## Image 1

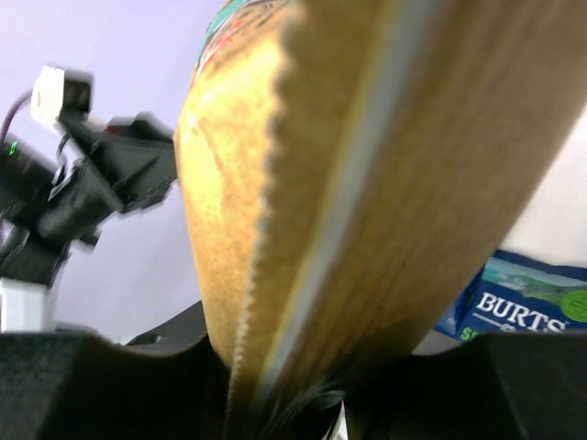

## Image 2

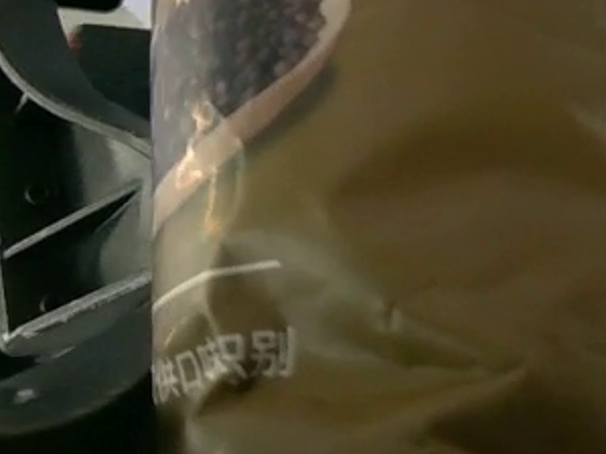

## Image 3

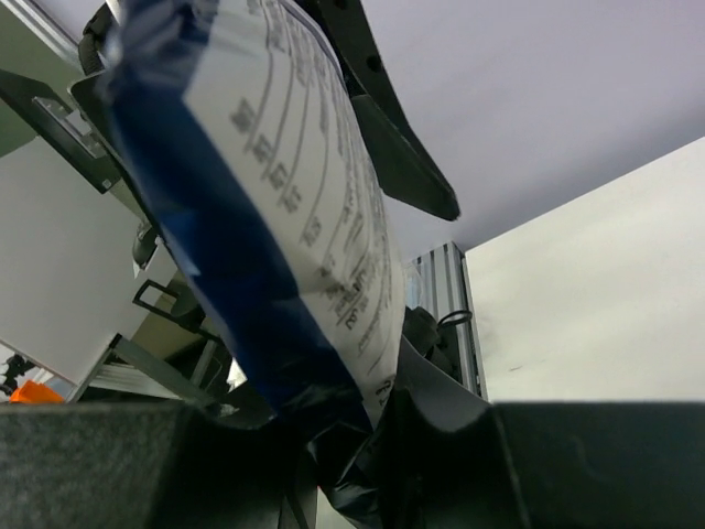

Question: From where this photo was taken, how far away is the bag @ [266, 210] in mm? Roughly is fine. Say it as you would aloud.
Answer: Fifty-nine millimetres

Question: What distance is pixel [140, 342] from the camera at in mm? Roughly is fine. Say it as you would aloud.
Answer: Two thousand four hundred seventy millimetres

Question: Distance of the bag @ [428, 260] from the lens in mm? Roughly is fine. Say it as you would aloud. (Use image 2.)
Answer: Sixty-nine millimetres

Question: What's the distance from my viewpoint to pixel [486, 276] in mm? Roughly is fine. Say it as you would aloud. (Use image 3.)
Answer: Seven hundred fourteen millimetres

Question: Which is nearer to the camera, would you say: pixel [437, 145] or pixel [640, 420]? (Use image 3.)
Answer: Pixel [640, 420]

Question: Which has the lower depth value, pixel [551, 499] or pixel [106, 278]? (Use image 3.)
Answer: Pixel [551, 499]

